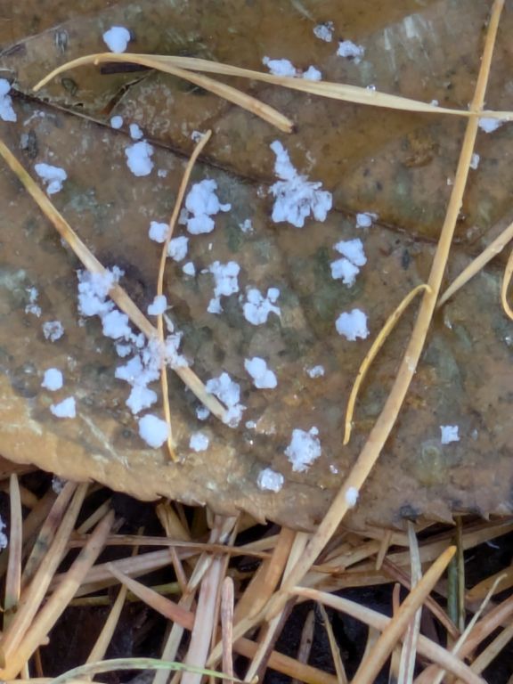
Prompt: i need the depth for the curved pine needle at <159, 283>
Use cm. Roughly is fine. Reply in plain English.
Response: The curved pine needle at <159, 283> sits 10 cm from the camera.

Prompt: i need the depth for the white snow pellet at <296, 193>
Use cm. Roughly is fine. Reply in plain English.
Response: The white snow pellet at <296, 193> sits 9 cm from the camera.

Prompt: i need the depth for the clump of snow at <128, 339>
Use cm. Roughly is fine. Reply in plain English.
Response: The clump of snow at <128, 339> sits 10 cm from the camera.

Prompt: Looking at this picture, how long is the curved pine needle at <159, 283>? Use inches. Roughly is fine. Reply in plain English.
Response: At full length, the curved pine needle at <159, 283> measures close to 1 in.

